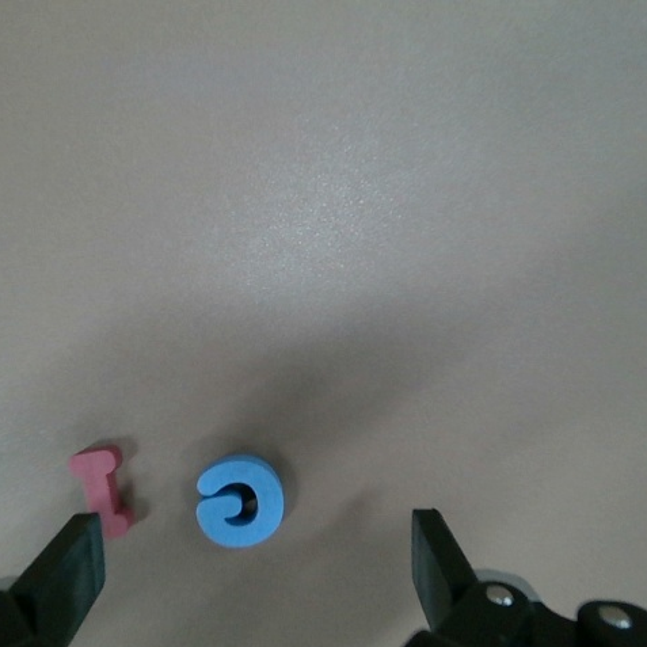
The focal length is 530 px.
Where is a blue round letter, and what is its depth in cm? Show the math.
Location: (233, 475)
Opposite edges: (240, 455), (240, 547)
Size in pixels = 547 - 455 = 92 px
Physical size: about 3.3 cm
Distance = focal length * physical size / size in pixels = 530 * 3.3 / 92 = 19.0 cm
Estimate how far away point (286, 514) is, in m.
0.193
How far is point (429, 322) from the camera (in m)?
0.191
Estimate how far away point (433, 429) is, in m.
0.193
